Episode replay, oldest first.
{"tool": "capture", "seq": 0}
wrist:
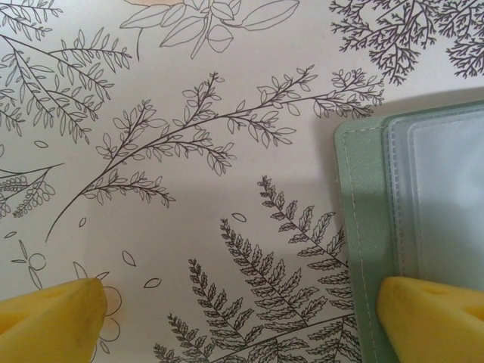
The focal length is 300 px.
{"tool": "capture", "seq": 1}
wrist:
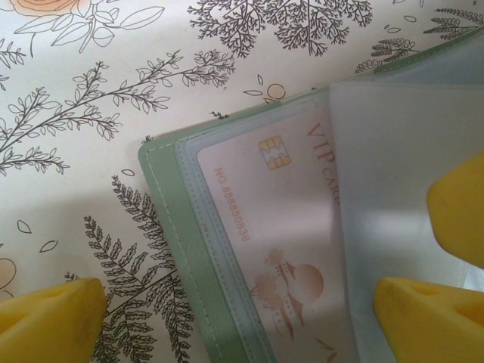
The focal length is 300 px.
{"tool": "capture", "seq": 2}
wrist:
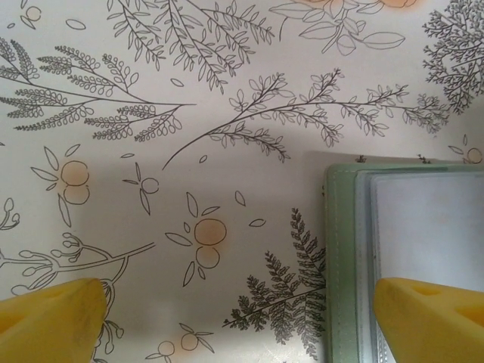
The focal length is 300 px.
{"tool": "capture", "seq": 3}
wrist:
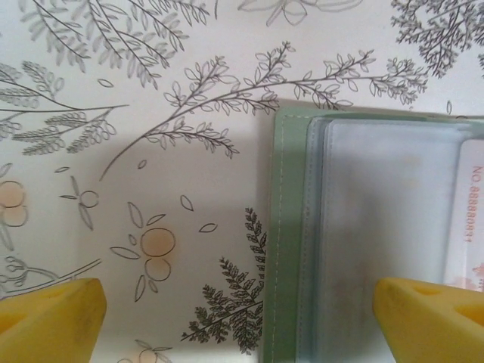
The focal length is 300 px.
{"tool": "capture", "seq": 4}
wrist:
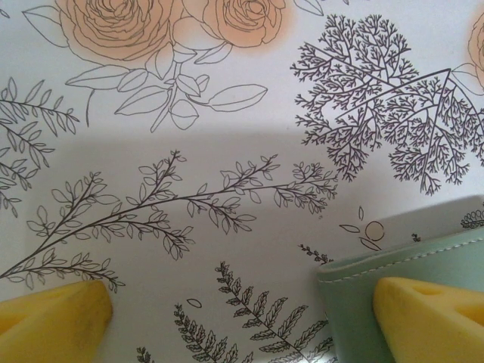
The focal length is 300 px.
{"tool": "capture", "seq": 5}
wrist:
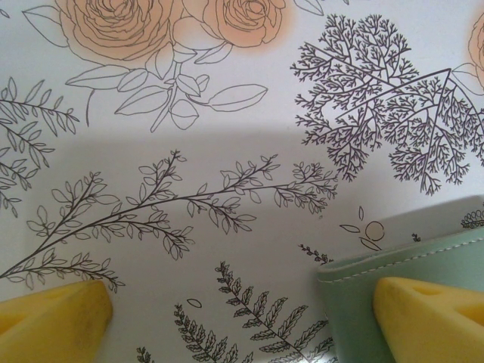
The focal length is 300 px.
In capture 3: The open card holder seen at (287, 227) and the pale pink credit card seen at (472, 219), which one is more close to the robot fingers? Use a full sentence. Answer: The jaws are nearer to one of the open card holder seen at (287, 227) and the pale pink credit card seen at (472, 219), namely the open card holder.
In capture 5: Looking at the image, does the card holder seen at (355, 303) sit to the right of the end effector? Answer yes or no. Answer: Yes.
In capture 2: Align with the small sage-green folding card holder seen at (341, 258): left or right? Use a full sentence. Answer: To line up with the small sage-green folding card holder seen at (341, 258), the gripper must shift right.
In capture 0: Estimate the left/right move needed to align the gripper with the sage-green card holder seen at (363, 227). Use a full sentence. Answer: For the fingers to line up with the sage-green card holder seen at (363, 227), the hand should shift 0.035 m to the right.
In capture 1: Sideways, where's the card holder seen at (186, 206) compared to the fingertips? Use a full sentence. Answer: Centering the tool tip on the card holder seen at (186, 206) calls for a sideways translation of 0.022 m to the left.
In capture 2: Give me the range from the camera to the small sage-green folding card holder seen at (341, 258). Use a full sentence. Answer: The depth of the small sage-green folding card holder seen at (341, 258) is 0.117 m.
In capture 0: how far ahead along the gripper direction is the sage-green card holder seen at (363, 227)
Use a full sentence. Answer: Measured along the approach axis, the fingertips are short of the sage-green card holder seen at (363, 227) by 0.007 m.
